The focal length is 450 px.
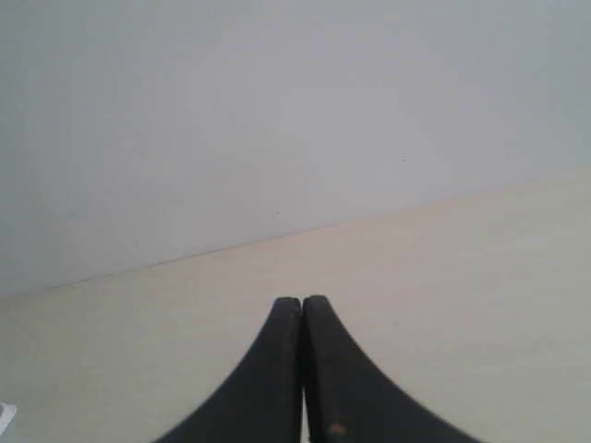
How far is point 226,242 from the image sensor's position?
2.457 feet

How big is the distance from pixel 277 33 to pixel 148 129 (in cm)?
23.5

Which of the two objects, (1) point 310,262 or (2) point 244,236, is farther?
(2) point 244,236

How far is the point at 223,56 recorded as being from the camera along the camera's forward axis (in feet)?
2.02

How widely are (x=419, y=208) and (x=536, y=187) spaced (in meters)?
0.16

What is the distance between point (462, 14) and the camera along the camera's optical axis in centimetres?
57.7

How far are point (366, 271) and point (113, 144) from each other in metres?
0.42

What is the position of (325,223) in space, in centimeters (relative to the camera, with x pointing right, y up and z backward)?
(5.0, -3.3, -72.8)

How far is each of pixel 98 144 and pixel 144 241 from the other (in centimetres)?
17.2

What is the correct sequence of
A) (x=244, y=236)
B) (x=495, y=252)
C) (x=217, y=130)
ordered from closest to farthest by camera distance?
(x=495, y=252) < (x=217, y=130) < (x=244, y=236)

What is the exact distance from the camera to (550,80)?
2.004 feet

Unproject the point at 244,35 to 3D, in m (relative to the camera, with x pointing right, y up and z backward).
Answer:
(-0.066, 0.220, -0.600)

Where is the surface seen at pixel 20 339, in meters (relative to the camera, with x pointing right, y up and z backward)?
(-0.387, -0.192, -0.650)

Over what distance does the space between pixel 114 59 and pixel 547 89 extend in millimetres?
586

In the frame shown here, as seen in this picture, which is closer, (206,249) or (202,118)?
(202,118)

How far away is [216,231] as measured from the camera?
740 mm

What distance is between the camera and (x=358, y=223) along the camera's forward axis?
27.76 inches

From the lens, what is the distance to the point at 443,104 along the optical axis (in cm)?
63.2

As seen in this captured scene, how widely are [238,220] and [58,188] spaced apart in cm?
28.5

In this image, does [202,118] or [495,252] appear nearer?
[495,252]

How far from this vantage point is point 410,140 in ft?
2.16

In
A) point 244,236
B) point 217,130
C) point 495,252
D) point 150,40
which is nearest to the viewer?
point 495,252

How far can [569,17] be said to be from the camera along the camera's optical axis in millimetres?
574
